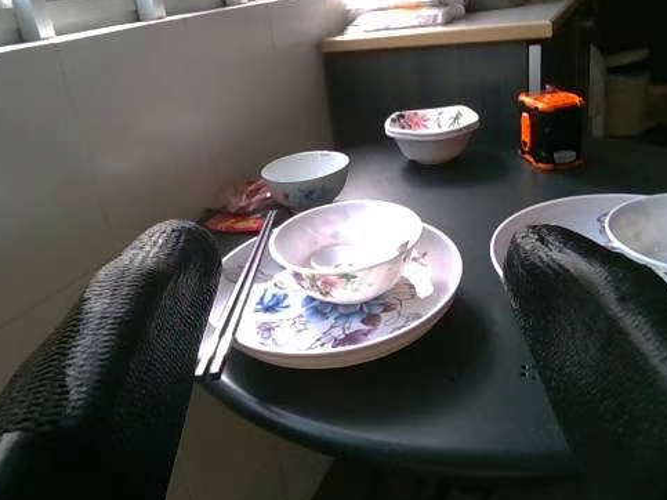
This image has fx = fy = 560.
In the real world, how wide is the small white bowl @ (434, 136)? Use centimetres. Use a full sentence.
The physical width of the small white bowl @ (434, 136) comes out to 10.6 centimeters.

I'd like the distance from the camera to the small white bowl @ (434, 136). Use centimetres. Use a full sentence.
The estimated depth of the small white bowl @ (434, 136) from the camera is 74.8 centimeters.

